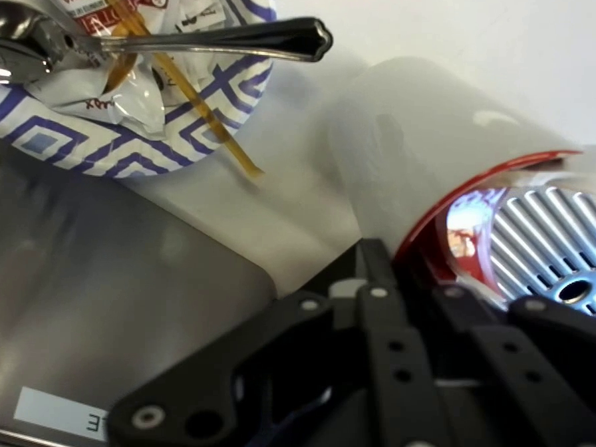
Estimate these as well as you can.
the patterned dish at x=88, y=157 depth value (metres): 0.248
the spot at pixel x=436, y=274 depth (metres): 0.150
the spot at pixel x=108, y=82 camera depth (metres): 0.227
the spot at pixel x=318, y=271 to the patterned dish at x=88, y=157 dist (metres): 0.188
measured distance the spot at pixel x=583, y=221 to the spot at pixel x=108, y=82 (metres): 0.302
the spot at pixel x=547, y=243 camera depth (metres): 0.336
farther from lens, the spot at pixel x=583, y=221 or the spot at pixel x=97, y=230: spot at pixel x=583, y=221
